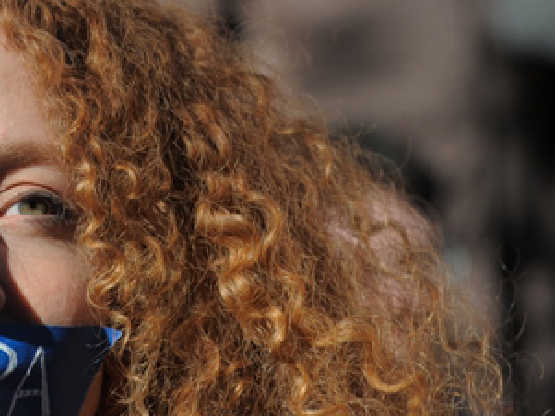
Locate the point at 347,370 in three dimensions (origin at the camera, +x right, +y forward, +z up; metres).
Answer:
(0.08, 1.92, -0.18)

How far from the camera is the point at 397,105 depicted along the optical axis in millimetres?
3933

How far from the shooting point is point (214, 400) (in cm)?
186

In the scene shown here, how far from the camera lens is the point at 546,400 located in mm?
3948

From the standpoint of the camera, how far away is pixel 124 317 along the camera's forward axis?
175 centimetres

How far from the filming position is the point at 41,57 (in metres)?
1.71

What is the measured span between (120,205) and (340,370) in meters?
0.34

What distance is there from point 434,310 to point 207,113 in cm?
36

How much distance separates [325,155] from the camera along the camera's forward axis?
2.06m

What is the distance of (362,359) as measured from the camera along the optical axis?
1.93 meters

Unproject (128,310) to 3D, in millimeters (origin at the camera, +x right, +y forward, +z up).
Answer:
(-156, 1765, -107)

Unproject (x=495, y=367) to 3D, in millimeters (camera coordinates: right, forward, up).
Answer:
(250, 2011, -185)

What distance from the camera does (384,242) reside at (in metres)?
2.12

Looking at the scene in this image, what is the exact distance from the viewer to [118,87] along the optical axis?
5.88 ft

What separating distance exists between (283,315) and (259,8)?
2039 millimetres

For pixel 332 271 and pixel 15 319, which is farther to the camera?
pixel 332 271

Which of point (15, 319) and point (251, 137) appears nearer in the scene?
point (15, 319)

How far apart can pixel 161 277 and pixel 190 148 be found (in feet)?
0.59

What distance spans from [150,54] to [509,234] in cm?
241

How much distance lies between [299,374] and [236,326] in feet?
0.28
